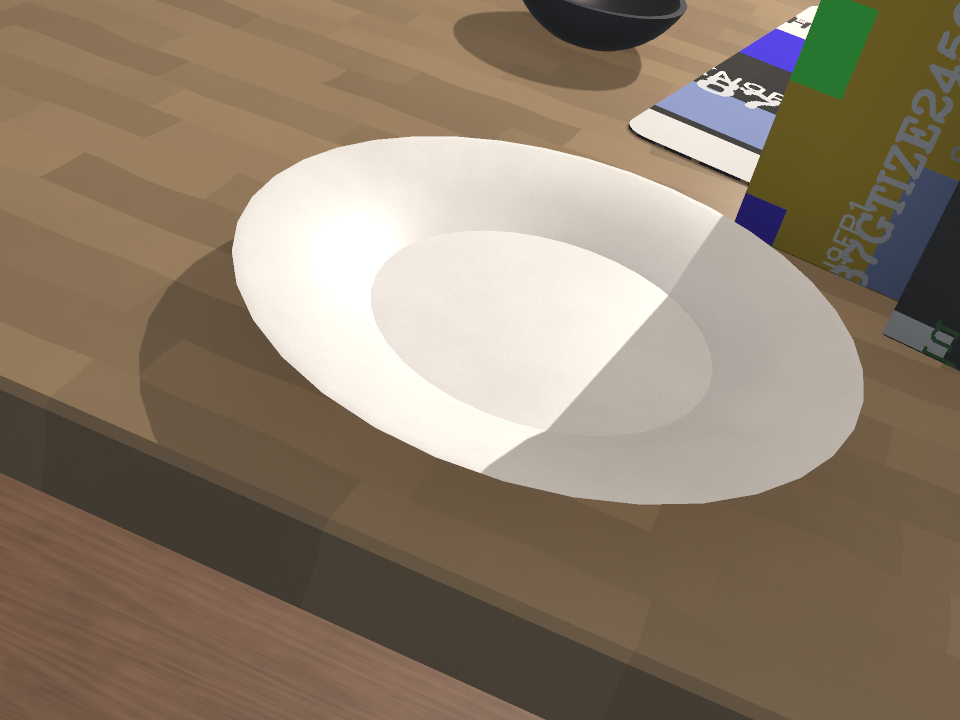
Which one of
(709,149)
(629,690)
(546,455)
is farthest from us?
(709,149)

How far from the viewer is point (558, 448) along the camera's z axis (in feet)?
0.830

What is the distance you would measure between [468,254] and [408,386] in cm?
7.6

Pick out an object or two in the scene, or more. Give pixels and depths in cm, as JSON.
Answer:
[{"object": "plate", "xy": [548, 320], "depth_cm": 30.7}]

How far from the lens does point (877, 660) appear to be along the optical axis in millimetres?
236

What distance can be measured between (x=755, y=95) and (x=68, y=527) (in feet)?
2.557

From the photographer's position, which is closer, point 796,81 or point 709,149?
point 796,81

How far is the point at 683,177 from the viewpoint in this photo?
413 millimetres

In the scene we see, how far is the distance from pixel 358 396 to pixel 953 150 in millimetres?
203

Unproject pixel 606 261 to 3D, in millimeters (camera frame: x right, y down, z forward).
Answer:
(38, -29, 341)

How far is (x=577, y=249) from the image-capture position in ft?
1.126

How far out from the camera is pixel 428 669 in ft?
3.267

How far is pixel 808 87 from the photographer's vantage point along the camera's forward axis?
351 millimetres

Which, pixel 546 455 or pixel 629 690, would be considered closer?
pixel 629 690

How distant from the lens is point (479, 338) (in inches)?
11.55

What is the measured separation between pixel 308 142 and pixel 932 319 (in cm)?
20.1

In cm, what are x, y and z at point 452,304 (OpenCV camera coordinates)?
(-0.7, -1.5, 30.4)

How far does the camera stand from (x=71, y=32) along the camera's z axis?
1.315 feet
